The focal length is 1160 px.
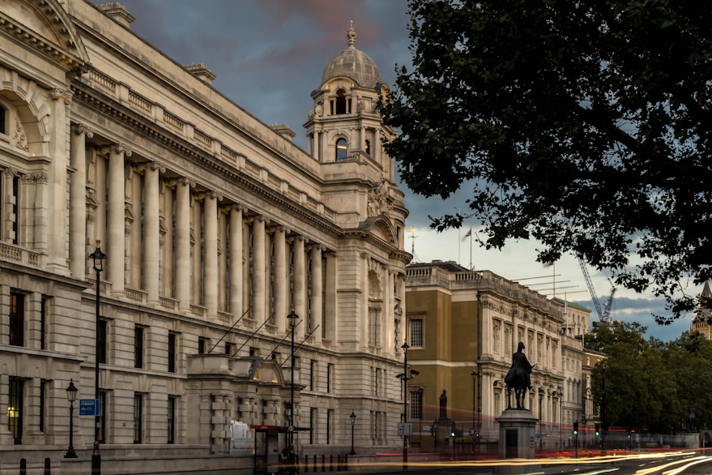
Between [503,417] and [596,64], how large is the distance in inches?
1665

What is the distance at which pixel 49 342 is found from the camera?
51882 millimetres

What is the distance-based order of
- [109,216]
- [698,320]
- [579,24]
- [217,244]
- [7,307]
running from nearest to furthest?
[579,24] → [698,320] → [7,307] → [109,216] → [217,244]

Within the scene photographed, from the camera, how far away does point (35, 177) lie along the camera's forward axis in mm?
51889

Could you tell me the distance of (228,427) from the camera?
68.6 m

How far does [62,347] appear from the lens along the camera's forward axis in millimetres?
52750

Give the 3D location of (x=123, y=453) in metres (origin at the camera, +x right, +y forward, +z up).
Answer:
(-11.59, 57.83, -10.77)

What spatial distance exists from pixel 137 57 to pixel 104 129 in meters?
10.1

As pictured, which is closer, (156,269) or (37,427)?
(37,427)

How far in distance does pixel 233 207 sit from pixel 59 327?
1103 inches

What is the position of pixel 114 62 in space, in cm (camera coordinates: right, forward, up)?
(-1394, 6707, 1008)

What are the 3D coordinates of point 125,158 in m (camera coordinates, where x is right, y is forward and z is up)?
(-12.86, 64.91, 4.42)

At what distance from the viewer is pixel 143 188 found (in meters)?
67.3

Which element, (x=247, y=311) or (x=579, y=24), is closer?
(x=579, y=24)

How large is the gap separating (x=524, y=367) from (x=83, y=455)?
84.2 ft

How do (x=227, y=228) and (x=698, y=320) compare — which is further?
(x=227, y=228)

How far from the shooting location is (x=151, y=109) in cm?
6640

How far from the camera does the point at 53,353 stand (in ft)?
170

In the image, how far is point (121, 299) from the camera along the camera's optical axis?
61.9 meters

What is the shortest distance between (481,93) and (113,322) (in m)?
41.7

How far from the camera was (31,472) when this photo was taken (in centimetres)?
4839

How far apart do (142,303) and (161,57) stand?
1817cm

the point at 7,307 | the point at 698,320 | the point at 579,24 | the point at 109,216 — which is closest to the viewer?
the point at 579,24
